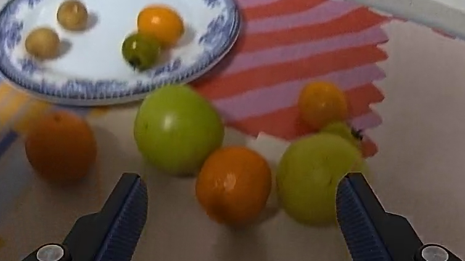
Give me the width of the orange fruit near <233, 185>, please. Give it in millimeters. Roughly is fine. Approx. 36 mm
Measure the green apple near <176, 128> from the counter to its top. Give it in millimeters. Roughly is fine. Approx. 43 mm
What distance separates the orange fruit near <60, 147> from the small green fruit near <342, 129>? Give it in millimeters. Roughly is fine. Approx. 158 mm
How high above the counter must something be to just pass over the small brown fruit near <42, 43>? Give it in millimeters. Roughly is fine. Approx. 24 mm
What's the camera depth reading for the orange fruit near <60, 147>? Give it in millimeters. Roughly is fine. Approx. 180 mm
